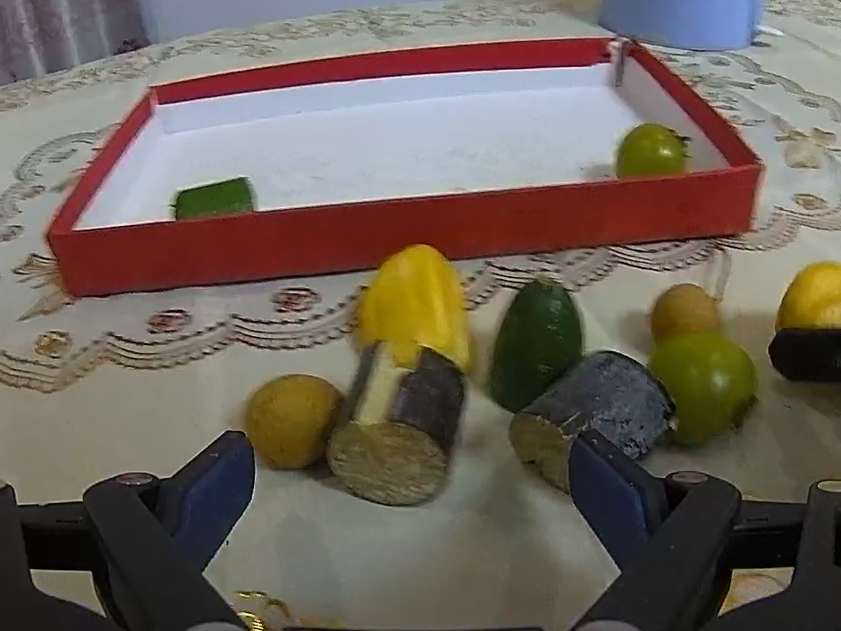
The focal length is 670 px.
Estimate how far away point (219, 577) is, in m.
0.164
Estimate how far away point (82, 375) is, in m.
0.234
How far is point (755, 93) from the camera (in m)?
0.430
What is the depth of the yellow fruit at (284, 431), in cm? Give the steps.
Actual size ≈ 2.9 cm
Endpoints: (272, 467), (304, 376)
Size in the image = √((304 − 272)² + (467 − 376)²) = 96 px
Distance from the camera = focal length × actual size / size in the image = 670 × 2.9 / 96 = 20.2 cm
